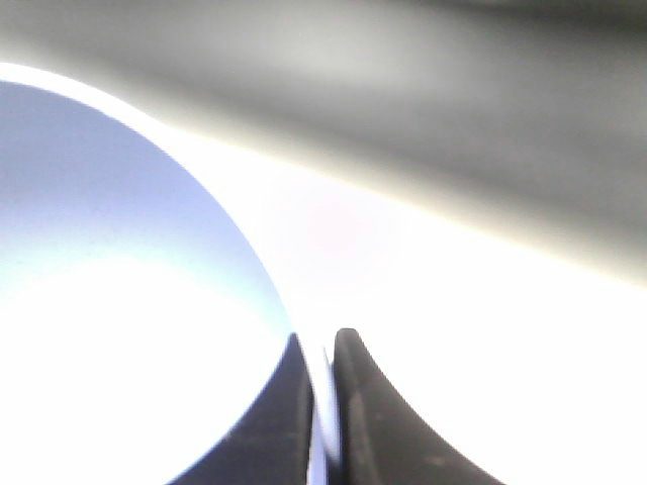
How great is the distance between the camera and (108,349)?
0.151m

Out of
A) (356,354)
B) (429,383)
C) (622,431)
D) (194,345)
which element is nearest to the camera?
(356,354)

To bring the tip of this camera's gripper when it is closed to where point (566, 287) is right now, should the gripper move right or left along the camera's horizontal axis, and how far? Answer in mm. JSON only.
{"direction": "right", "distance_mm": 154}

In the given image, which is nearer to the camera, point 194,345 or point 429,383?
point 194,345

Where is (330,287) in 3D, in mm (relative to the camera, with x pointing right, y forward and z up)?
(2, 404, -45)

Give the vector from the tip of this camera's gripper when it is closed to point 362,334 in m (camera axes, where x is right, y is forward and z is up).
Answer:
(0.028, 0.289, -0.053)

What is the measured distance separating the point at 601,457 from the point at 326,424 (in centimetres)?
34.8

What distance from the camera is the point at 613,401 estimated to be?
1.097 feet

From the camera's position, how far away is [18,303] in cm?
14.6

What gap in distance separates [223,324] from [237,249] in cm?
2.5

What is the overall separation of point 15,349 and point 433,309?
0.281 m

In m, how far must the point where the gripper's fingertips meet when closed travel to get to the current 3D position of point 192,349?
0.051

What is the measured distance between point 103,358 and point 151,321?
19mm

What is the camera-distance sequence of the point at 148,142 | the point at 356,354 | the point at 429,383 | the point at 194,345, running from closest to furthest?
the point at 356,354, the point at 148,142, the point at 194,345, the point at 429,383

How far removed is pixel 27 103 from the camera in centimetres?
11.3

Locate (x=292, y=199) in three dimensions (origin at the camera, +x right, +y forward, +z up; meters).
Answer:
(-0.028, 0.391, 0.026)

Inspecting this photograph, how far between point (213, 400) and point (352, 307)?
0.261 metres

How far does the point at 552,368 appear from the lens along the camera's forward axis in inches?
13.57

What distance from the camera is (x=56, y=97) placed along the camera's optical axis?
110 mm

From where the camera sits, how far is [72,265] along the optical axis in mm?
146

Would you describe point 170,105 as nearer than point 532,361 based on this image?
No

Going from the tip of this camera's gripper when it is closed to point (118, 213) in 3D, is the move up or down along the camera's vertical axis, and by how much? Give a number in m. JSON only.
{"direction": "up", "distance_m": 0.037}

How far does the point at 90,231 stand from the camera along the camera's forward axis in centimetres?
14.2

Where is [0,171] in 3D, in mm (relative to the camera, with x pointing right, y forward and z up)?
(-85, 129, 16)

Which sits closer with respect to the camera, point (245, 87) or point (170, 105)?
point (245, 87)

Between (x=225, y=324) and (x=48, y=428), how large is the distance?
64 millimetres

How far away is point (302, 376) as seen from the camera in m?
0.090
